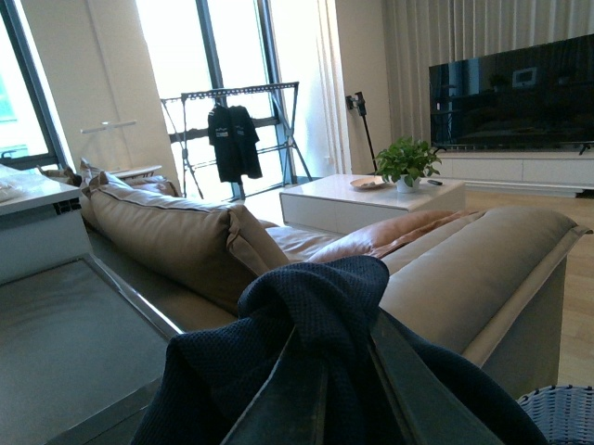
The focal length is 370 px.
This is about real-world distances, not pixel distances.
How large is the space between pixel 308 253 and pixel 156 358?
1.242 m

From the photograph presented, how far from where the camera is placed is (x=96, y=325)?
40.0cm

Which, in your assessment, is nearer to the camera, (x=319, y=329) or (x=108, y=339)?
(x=319, y=329)

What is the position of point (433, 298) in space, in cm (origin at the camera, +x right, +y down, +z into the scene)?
(22.3, 11.6, 59.9)

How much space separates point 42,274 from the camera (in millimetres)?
582

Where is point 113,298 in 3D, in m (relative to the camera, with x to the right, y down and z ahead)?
(-0.229, 0.088, 0.461)

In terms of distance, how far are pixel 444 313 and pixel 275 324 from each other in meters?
0.559

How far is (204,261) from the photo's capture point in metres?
0.671

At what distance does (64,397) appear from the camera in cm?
29.2

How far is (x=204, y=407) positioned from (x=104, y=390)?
25.8cm

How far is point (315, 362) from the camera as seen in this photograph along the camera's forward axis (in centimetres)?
6.8

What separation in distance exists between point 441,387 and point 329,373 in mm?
20

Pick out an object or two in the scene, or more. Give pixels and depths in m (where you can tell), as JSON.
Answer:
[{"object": "white coffee table", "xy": [370, 199]}, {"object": "tan sofa", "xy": [187, 232], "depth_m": 0.695}, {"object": "dark navy clothes", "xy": [306, 305], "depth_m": 0.077}]

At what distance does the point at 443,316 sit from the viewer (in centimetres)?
57.4

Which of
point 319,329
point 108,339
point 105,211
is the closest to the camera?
point 319,329

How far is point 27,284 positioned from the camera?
0.553m

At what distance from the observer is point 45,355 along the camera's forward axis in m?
0.358

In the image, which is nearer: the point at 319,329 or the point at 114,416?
the point at 319,329
